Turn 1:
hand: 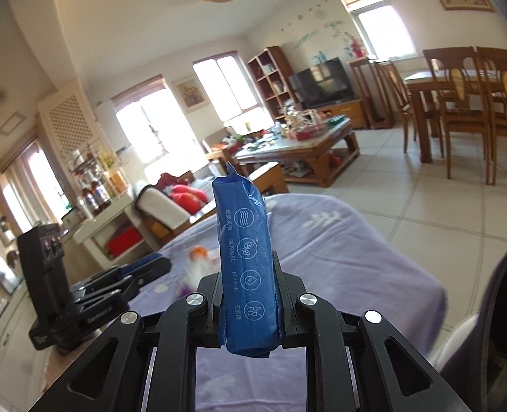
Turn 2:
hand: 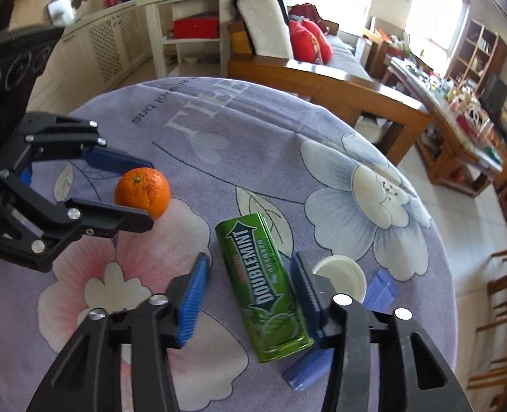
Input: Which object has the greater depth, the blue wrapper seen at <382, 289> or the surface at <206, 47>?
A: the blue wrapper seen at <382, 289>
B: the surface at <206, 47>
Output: B
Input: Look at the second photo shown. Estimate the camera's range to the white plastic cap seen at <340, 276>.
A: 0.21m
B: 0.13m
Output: B
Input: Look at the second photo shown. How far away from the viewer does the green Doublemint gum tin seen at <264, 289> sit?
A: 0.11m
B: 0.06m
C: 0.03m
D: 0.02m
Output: A
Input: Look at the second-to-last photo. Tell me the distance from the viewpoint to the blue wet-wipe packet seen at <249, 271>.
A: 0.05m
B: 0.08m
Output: B
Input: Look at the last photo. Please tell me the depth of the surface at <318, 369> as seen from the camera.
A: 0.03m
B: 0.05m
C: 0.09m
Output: C
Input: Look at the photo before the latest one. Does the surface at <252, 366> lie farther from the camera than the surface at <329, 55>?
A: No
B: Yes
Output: A
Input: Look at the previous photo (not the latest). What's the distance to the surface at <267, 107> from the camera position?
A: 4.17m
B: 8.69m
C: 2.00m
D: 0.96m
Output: A
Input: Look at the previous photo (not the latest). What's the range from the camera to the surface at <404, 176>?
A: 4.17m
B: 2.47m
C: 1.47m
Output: C
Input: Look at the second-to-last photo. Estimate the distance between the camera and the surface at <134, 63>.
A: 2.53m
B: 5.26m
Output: A
